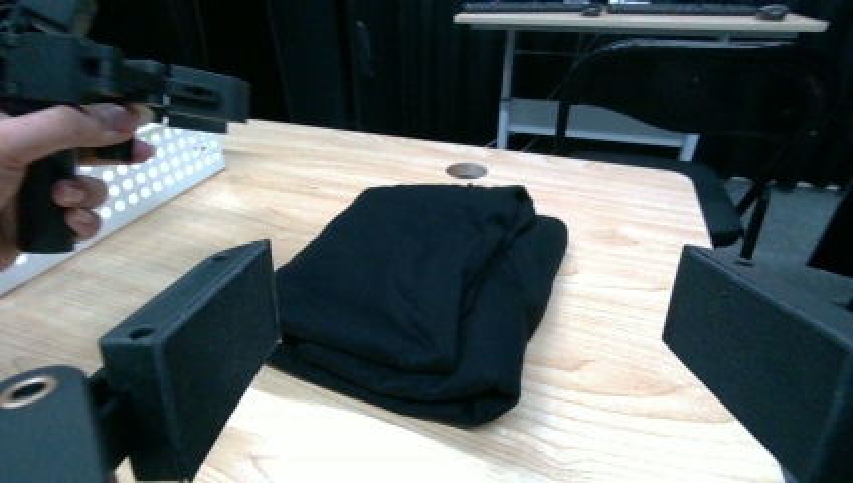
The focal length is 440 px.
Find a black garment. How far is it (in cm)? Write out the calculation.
Pixel: (415, 286)
Edge pixels: (302, 250), (536, 324)
Size in pixels = √((536 − 302)² + (324 − 250)²) = 245 px
True size ≈ 16.9 cm
Depth = focal length × true size ÷ size in pixels = 440 × 16.9 ÷ 245 = 30.4 cm
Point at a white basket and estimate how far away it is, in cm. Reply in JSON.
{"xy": [188, 159], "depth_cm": 47.2}
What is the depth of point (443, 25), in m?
2.027
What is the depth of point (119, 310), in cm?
31.3
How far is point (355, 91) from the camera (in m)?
1.679
